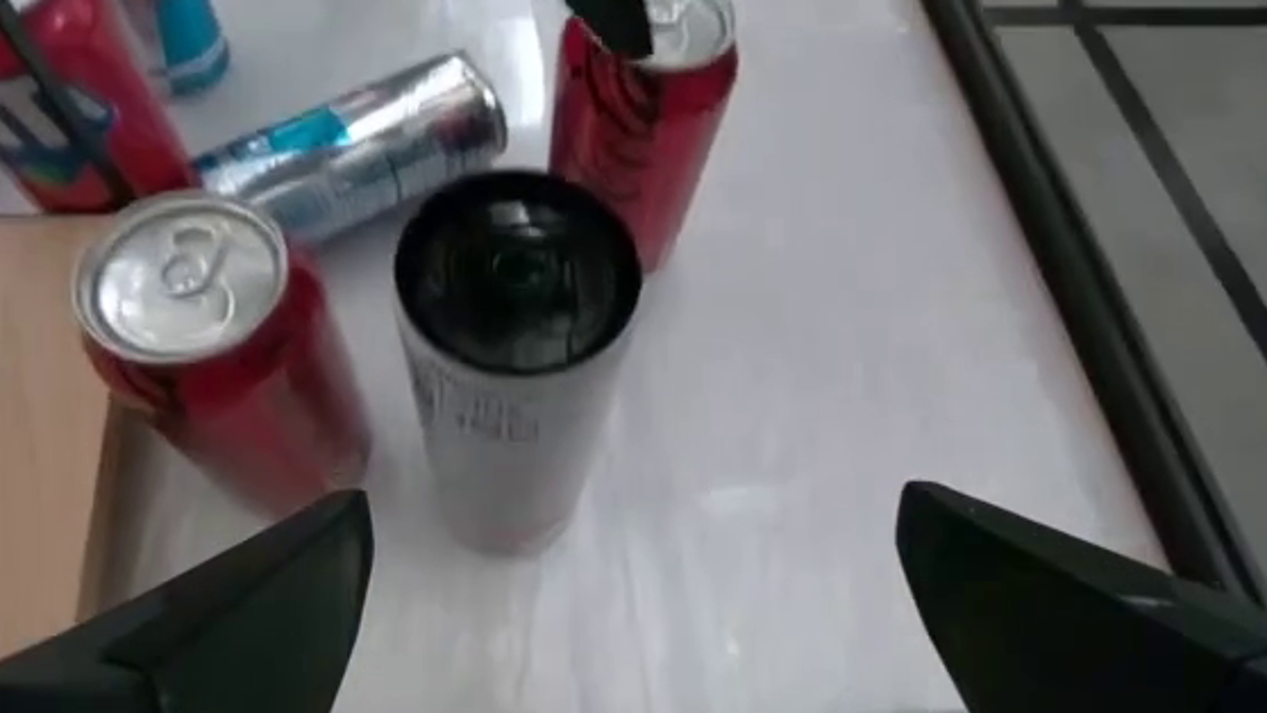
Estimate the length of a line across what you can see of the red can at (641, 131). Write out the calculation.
Physical size ≈ 6.1 cm
Opposite edges: (552, 123), (711, 138)
Apparent size = √((711 − 552)² + (138 − 123)²) = 160 px
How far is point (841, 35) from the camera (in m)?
0.446
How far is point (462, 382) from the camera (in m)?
0.166
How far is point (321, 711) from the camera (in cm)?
9.0
